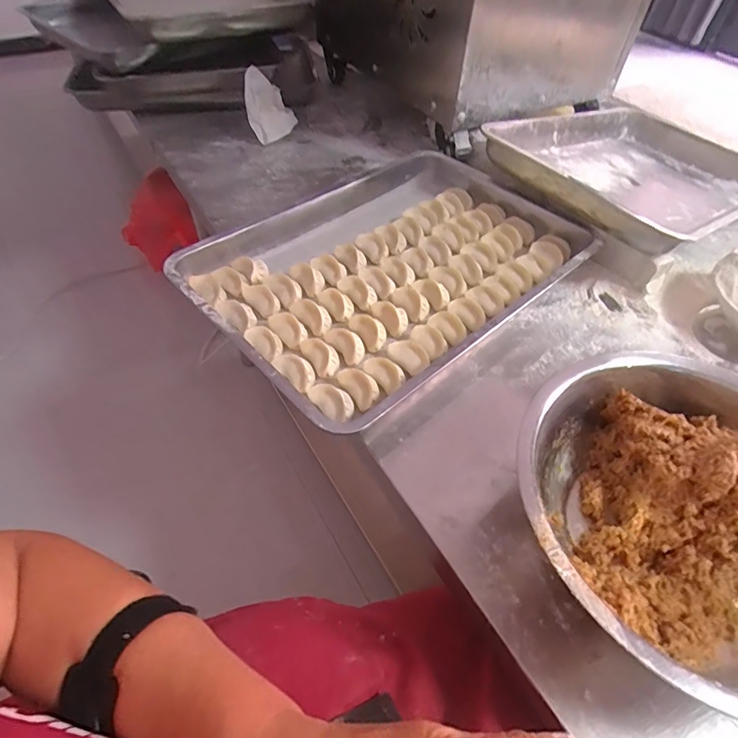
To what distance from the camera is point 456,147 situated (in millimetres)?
799

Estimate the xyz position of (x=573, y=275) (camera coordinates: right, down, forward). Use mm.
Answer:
(283, -130, 644)

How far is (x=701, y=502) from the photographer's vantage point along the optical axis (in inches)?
14.12

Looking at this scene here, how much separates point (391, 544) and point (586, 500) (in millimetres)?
825

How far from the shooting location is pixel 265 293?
21.78 inches

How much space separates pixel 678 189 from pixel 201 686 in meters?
0.965

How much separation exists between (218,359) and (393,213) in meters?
0.683

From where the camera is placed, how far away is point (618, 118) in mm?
914

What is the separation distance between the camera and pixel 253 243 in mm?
624

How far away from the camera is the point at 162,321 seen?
141.5 cm

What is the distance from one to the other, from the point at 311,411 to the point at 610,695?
31.7 cm

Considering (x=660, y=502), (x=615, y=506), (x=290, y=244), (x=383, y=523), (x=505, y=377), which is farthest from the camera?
(x=383, y=523)

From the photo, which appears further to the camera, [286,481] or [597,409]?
[286,481]

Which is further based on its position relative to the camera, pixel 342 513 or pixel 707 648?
pixel 342 513

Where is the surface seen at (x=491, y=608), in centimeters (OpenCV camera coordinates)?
(9.8, 19.2, 37.2)

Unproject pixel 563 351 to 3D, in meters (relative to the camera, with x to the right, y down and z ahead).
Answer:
(0.232, -0.021, 0.557)

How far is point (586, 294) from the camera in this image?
0.625 meters

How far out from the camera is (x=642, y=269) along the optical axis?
60.2cm

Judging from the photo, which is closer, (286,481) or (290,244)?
(290,244)

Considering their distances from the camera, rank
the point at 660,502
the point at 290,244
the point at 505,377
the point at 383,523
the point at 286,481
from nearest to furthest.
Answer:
1. the point at 660,502
2. the point at 505,377
3. the point at 290,244
4. the point at 383,523
5. the point at 286,481

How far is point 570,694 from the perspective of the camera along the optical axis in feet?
1.105

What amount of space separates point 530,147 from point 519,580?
0.706 metres

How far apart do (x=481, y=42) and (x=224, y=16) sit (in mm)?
408
